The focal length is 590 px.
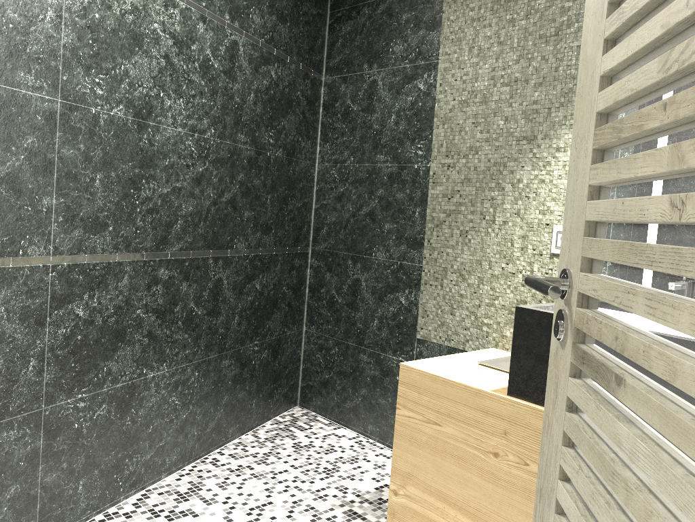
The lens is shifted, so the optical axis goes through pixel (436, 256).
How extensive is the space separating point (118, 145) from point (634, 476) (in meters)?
2.27

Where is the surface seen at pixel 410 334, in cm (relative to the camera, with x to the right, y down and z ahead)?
(-14, 44, 331)

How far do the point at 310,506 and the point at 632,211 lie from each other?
2.31 m

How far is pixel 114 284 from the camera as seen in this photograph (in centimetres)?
239

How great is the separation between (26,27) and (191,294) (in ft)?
4.30

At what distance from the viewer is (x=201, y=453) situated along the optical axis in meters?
3.06

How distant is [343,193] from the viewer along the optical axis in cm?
373

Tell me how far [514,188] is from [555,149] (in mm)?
274

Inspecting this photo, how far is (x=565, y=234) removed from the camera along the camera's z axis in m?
1.21

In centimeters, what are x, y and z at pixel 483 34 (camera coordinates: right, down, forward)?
(24, -112, 300)

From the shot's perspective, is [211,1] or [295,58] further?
[295,58]

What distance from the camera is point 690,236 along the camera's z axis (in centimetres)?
74

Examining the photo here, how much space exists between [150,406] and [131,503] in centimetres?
41

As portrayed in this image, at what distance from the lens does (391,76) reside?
3458 millimetres

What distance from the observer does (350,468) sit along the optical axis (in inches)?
122

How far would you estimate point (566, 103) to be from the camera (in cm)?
267

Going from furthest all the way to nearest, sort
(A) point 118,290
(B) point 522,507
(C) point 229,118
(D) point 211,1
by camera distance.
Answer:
(C) point 229,118, (D) point 211,1, (A) point 118,290, (B) point 522,507

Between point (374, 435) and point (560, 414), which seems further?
point (374, 435)

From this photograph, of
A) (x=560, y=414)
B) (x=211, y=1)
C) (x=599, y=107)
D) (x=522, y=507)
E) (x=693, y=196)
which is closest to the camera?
(x=693, y=196)

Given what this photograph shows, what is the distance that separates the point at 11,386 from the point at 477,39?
2.48 meters

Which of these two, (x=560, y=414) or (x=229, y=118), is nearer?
(x=560, y=414)

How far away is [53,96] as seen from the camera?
6.71 feet

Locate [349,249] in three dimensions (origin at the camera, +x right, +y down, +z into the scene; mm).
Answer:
(-538, -46, 3684)
